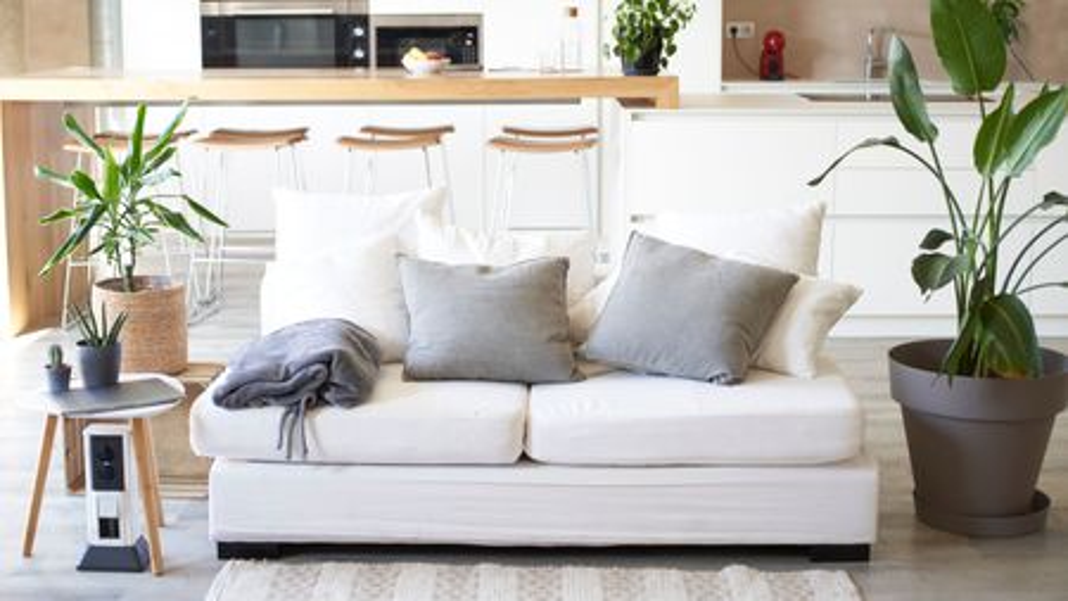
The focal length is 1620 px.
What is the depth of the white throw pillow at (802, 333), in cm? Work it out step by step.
Edges: (833, 281), (780, 373)
True size ≈ 29.8 cm
Size in the image = sqrt((833 - 780)^2 + (373 - 281)^2) = 106 px
Distance = focal length * true size / size in the image = 1620 * 29.8 / 106 = 455.4 cm
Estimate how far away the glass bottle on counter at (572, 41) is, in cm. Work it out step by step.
Edges: (571, 4), (571, 71)
True size ≈ 35.6 cm
Size in the image = 71 - 4 = 67 px
Distance = focal length * true size / size in the image = 1620 * 35.6 / 67 = 860.8 cm
